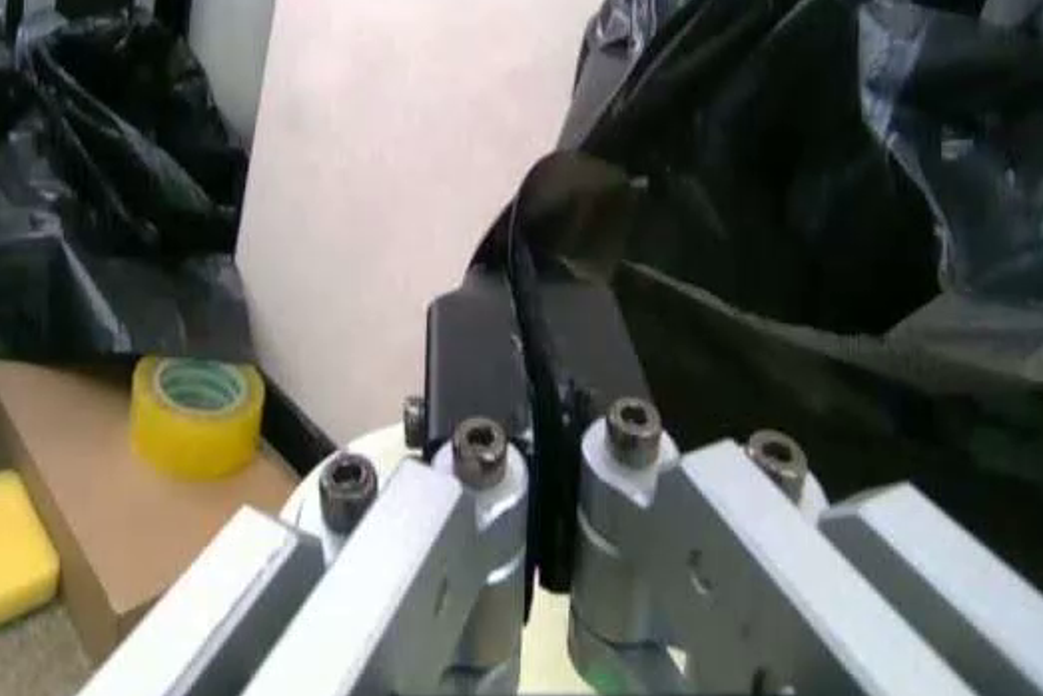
The breadth of the tape roll is about 0.113 meters.
The distance from the camera to the tape roll is 0.585 meters.
